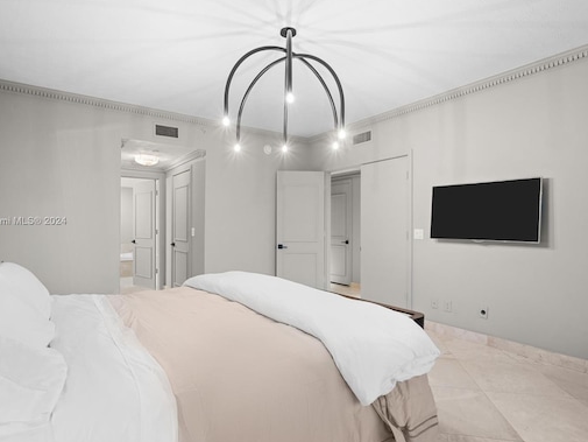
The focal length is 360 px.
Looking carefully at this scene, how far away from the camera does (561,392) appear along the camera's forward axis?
2.65 metres

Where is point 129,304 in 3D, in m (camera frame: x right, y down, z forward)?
(-1.08, 0.55, 2.38)

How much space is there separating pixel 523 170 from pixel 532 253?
30.0 inches

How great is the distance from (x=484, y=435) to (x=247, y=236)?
149 inches

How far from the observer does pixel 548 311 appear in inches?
126

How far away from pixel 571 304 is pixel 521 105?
182 cm

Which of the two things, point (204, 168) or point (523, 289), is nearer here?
point (523, 289)

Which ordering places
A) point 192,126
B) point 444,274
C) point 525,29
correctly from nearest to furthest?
point 525,29 < point 444,274 < point 192,126

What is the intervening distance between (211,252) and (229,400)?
3.85 metres

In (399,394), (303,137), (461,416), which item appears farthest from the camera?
(303,137)

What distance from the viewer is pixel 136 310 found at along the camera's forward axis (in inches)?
88.2

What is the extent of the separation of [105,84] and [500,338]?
15.4 ft

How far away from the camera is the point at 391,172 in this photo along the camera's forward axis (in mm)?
4598

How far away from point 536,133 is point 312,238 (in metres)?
3.14

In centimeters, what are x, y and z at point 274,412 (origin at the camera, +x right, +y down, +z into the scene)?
(-7, 69, 132)

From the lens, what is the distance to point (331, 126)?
5255 mm

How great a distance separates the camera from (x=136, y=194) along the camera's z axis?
7210 millimetres

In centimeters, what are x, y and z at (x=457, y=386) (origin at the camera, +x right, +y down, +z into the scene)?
(122, 124, 273)

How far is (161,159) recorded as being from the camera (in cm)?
587

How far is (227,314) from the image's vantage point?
2.07 metres

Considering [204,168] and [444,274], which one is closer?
[444,274]

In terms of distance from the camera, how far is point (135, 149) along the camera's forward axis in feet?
16.9

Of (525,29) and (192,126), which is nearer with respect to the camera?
(525,29)
